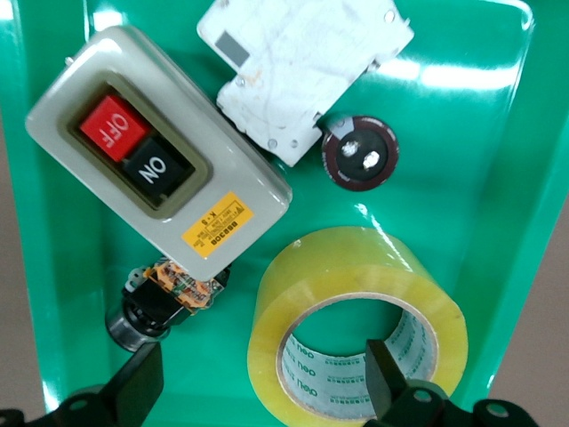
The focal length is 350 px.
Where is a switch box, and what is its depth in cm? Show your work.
Location: (123, 119)
Endpoints: (67, 66), (256, 239)
Apparent size = sqrt((256 - 67)**2 + (239 - 66)**2) = 256 px
True size ~ 9.5 cm
Depth = focal length * true size / apparent size = 350 * 9.5 / 256 = 13.0 cm
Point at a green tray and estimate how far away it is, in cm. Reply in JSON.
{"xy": [473, 100], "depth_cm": 17.5}
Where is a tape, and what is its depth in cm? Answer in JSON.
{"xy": [307, 387], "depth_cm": 19.9}
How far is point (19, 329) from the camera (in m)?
0.221
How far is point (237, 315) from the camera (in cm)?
21.9
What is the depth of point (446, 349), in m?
0.170
